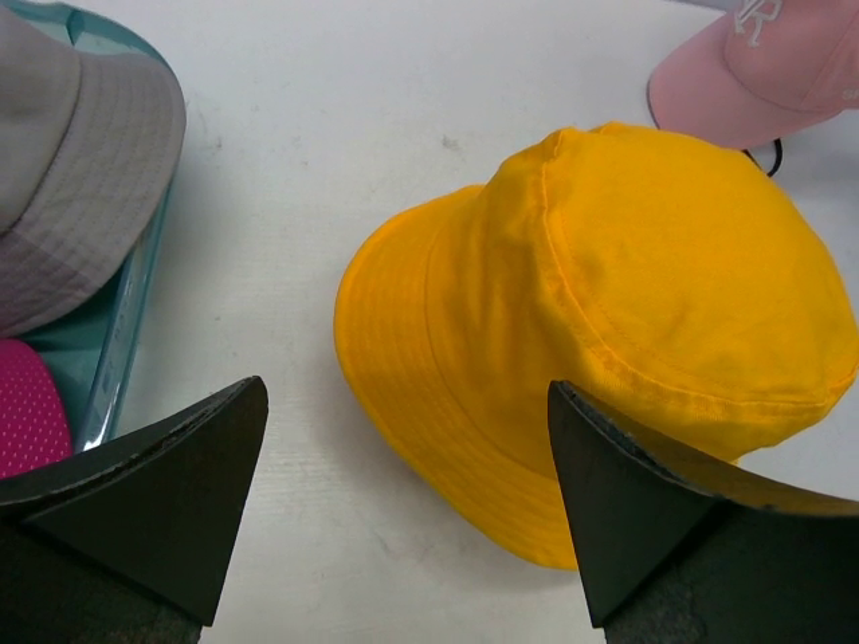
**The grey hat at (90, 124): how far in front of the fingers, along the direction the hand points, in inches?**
6.1 inches.

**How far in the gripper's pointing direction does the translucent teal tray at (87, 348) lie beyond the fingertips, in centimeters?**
11.2 centimeters.

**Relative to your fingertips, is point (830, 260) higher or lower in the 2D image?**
Higher.

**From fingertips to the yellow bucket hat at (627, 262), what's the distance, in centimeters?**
8.6 centimeters.

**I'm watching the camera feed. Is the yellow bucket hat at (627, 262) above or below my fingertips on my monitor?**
Above.

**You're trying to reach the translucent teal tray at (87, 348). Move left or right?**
Left.

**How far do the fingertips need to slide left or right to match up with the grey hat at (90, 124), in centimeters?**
Left: 16.3 centimeters.

